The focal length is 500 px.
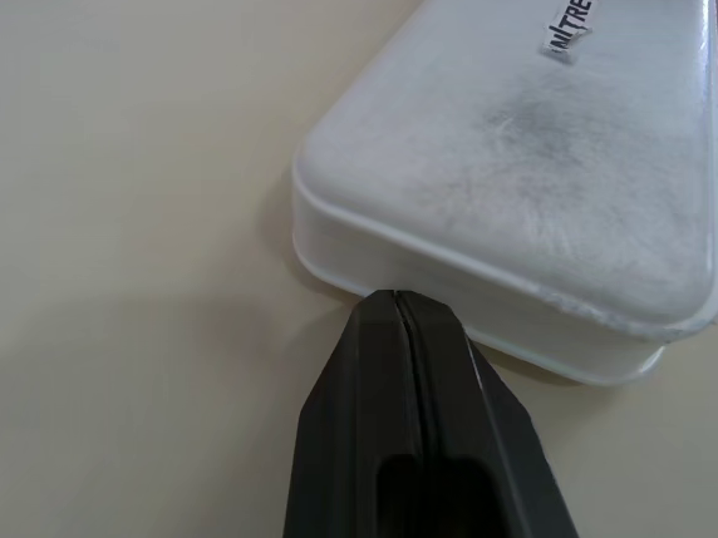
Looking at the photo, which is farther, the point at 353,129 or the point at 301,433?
the point at 353,129

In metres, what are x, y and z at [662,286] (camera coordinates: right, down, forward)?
(0.049, 0.003, 0.079)

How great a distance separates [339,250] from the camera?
9.6 cm

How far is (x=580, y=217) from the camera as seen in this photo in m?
0.09

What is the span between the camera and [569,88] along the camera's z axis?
111mm

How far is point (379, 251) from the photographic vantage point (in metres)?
0.09

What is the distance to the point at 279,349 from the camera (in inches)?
3.95

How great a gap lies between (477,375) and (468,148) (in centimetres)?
4.9

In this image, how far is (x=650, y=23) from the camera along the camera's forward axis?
0.434ft

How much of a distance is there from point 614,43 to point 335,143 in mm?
82

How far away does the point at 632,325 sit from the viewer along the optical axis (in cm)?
7.8

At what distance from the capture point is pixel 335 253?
0.10m

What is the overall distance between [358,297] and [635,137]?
2.66 inches

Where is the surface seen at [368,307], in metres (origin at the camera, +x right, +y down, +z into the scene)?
(0.002, 0.006, 0.080)

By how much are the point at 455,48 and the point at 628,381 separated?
0.275 ft

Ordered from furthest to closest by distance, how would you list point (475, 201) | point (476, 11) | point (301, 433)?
point (476, 11), point (475, 201), point (301, 433)

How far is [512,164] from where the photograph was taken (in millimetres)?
94

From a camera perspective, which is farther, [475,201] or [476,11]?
[476,11]

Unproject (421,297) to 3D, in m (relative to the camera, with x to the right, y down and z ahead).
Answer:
(0.011, 0.005, 0.084)

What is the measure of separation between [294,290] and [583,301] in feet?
0.19

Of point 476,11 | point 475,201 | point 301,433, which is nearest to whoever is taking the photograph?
point 301,433
